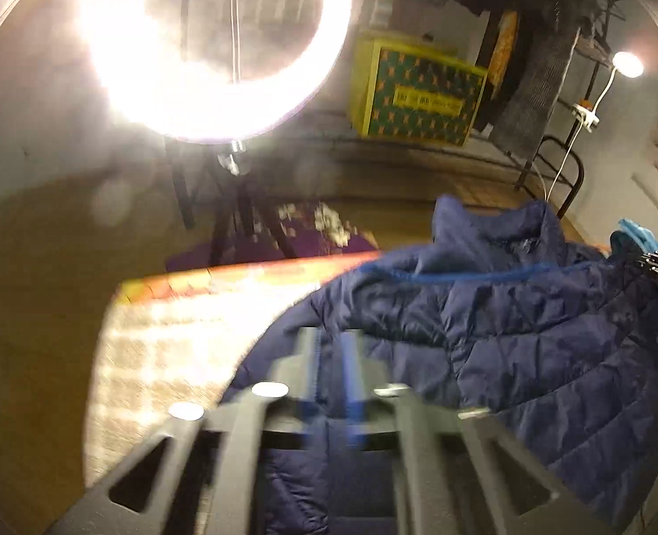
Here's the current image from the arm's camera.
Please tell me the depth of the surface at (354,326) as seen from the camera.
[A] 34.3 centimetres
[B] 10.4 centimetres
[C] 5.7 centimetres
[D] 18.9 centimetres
D
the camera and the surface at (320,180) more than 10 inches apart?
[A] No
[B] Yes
B
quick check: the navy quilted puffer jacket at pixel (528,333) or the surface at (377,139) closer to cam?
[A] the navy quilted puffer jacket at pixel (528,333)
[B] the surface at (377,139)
A
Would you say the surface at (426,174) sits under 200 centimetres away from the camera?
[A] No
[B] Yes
B
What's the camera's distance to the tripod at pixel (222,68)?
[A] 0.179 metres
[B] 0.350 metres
A
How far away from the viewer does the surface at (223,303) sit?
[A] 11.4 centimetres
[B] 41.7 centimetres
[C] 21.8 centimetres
C
